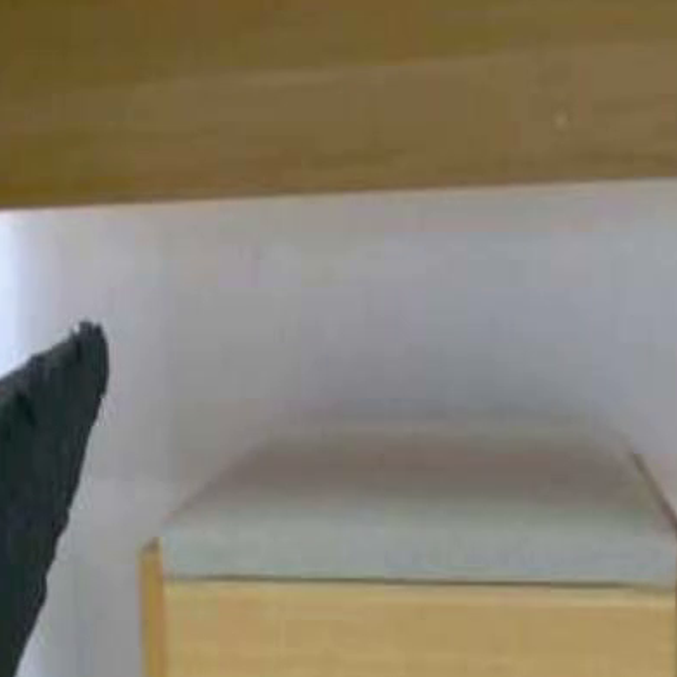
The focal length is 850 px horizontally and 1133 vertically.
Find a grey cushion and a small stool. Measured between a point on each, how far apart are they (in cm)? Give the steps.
Grey cushion: at (426, 501), depth ≈ 53.3 cm
Small stool: at (426, 627), depth ≈ 50.9 cm
Offset in the image plane ≈ 5.4 cm
Depth offset = 53.3 - 50.9 = 2.4 cm
Straight-line distance = sqrt(offset in the image plane^2 + depth offset^2) = sqrt(5.4^2 + 2.4^2) = 5.9 cm
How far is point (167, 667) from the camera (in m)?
0.541
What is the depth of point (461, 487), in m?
0.562
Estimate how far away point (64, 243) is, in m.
0.841
